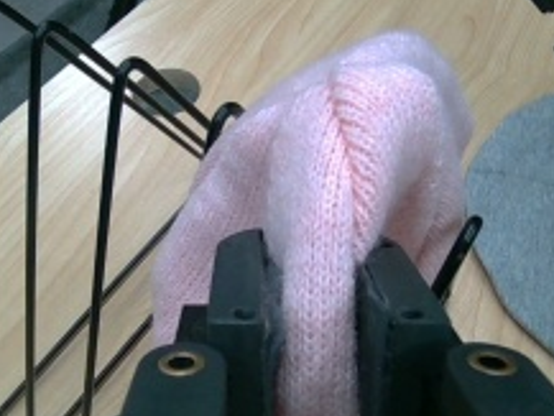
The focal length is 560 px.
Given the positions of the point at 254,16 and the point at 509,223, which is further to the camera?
the point at 254,16

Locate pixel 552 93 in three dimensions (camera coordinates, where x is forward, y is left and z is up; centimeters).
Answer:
(38.8, -18.5, 7.7)

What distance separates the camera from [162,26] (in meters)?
0.45

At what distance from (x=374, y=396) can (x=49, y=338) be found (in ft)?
0.82

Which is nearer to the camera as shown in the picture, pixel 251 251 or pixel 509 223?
pixel 251 251

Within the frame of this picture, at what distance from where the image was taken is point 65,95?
0.40 metres

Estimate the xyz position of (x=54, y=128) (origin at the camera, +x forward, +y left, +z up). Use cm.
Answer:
(38.0, 15.4, 5.5)

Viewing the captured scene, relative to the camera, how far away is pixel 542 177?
345 mm

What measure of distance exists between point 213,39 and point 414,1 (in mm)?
166

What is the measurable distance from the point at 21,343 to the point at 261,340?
0.837ft

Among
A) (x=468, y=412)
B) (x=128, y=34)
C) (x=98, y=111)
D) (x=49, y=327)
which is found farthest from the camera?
(x=128, y=34)

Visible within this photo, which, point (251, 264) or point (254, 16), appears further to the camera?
point (254, 16)

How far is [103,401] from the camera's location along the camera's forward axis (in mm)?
266

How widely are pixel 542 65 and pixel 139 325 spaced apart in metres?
0.34

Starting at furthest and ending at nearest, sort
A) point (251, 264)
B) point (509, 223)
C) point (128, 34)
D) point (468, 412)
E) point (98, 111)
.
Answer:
1. point (128, 34)
2. point (98, 111)
3. point (509, 223)
4. point (251, 264)
5. point (468, 412)

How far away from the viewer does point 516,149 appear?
1.164 ft

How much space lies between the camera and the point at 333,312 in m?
0.09

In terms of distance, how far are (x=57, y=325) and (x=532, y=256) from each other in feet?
0.87

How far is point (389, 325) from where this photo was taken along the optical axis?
3.01 inches

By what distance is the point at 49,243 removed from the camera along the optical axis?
323 millimetres

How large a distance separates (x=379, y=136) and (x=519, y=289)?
9.35 inches

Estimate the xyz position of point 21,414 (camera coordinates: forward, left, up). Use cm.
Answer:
(26.1, 12.7, -10.2)

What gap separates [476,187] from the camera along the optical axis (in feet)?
1.11
